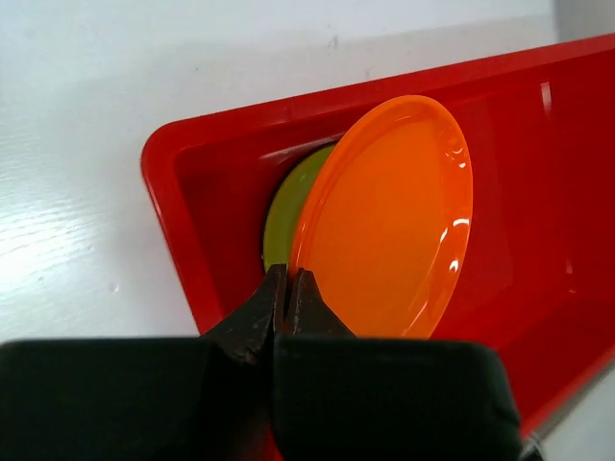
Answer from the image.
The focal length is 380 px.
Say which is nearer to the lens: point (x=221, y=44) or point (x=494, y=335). When point (x=221, y=44) and point (x=494, y=335) are compared by distance to the camera, the closer is point (x=221, y=44).
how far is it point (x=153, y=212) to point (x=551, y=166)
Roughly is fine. The Euclidean distance from point (x=153, y=212) to point (x=551, y=166) measures 41 cm.
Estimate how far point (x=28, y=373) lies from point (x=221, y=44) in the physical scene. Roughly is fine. As the crow flies, point (x=221, y=44) to point (x=28, y=373) is 26 cm.
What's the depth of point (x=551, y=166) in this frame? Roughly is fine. The distance from the camera to point (x=551, y=166) comes out to 41 cm.
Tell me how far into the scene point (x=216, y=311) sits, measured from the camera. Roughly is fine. The camera sees point (x=216, y=311) at a depth of 18 cm.
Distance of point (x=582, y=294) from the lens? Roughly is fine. Along the camera's viewing axis, point (x=582, y=294) is 42 cm out.
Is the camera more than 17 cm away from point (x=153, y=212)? yes
